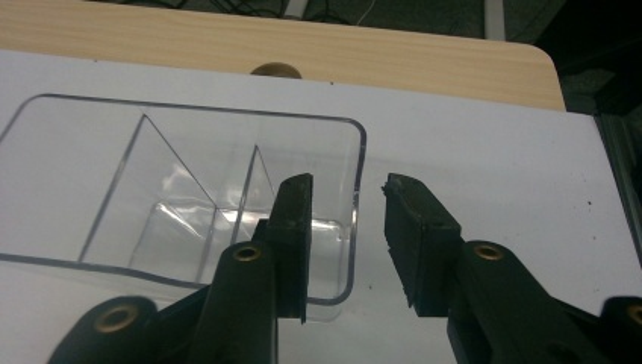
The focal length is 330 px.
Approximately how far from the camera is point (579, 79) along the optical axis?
0.998 metres

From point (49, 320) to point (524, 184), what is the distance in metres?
0.304

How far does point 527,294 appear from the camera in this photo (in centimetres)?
6.0

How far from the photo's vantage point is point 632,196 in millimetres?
865

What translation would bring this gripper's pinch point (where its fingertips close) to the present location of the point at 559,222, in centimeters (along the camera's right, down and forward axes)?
(14.3, 1.9, 9.5)

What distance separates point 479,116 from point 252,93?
0.176 m

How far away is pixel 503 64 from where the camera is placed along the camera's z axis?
0.976 feet

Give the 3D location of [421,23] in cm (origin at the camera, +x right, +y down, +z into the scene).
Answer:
(36.8, -57.3, 118.9)

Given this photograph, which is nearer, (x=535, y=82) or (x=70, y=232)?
(x=70, y=232)

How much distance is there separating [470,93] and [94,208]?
30.4 centimetres

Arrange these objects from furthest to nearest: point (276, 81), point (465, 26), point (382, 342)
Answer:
point (465, 26)
point (276, 81)
point (382, 342)

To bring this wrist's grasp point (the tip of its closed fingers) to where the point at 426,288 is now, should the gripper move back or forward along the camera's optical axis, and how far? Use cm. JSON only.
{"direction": "back", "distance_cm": 3.4}

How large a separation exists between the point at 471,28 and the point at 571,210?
3.871 feet

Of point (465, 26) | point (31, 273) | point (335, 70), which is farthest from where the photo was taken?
point (465, 26)

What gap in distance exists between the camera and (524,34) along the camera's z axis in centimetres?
116.5

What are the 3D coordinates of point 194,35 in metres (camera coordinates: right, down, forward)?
(-0.128, -0.149, 0.334)

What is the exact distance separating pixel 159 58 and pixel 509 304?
351 millimetres

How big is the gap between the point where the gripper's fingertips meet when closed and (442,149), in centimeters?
14.7

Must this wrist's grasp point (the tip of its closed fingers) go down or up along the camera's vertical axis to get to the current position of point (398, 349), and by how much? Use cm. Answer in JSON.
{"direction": "down", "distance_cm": 8.4}

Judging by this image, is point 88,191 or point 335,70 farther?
point 335,70

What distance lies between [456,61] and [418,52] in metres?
0.035

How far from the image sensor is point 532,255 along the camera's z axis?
0.198 m

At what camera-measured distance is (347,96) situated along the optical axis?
0.259 metres

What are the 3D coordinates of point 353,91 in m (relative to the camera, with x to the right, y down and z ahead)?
(0.026, -0.071, 0.261)

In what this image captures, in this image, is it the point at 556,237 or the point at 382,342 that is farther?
the point at 556,237

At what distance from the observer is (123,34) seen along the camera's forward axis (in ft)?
1.104

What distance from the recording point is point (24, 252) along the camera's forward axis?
0.207 m
